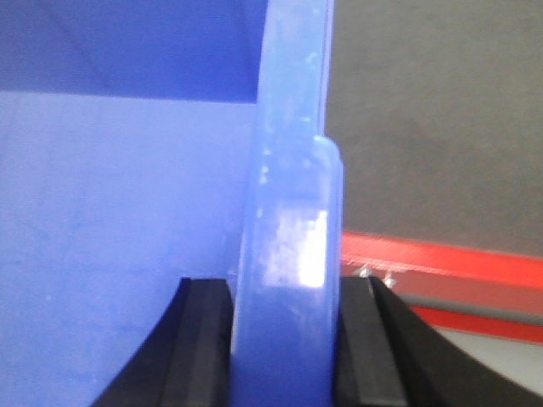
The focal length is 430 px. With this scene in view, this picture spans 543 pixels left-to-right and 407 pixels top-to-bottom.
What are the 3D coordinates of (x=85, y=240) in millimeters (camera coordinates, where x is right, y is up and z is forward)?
(-121, -24, 279)

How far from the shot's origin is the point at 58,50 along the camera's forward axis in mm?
264

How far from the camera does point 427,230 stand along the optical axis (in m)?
0.47

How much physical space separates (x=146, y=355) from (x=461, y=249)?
396mm

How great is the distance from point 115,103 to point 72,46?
56mm

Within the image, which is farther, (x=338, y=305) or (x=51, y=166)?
(x=51, y=166)

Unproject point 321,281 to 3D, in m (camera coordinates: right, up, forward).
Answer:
(0.011, -0.016, 0.090)

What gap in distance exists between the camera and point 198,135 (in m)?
0.30

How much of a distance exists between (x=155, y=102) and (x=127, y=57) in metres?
0.05

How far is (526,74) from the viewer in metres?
0.58

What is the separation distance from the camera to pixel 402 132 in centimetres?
53.1

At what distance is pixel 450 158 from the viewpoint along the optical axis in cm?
51.0

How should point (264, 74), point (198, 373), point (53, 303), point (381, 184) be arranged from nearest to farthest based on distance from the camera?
point (198, 373)
point (264, 74)
point (53, 303)
point (381, 184)

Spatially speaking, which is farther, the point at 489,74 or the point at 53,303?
the point at 489,74

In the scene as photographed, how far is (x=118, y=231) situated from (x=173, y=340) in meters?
0.21

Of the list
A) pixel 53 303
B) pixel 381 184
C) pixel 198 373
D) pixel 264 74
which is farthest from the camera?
pixel 381 184

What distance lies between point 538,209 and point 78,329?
1.542ft

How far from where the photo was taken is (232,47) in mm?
248

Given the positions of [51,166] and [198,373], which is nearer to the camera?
[198,373]

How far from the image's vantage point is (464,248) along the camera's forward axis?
462mm

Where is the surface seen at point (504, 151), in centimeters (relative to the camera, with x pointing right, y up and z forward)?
(28.1, 6.3, 51.6)

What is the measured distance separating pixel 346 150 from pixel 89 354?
1.161 ft

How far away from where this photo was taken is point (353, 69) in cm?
58.5
